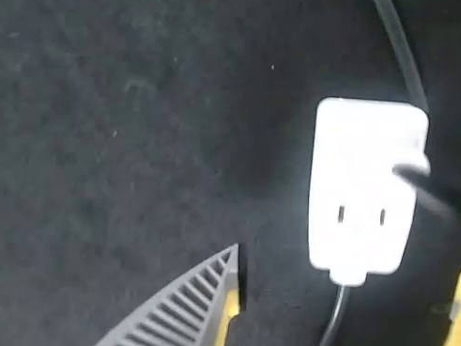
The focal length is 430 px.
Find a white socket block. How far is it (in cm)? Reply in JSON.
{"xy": [365, 193], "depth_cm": 12.2}
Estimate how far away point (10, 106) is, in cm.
13.9
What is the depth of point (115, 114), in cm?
13.8
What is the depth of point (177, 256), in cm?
15.2
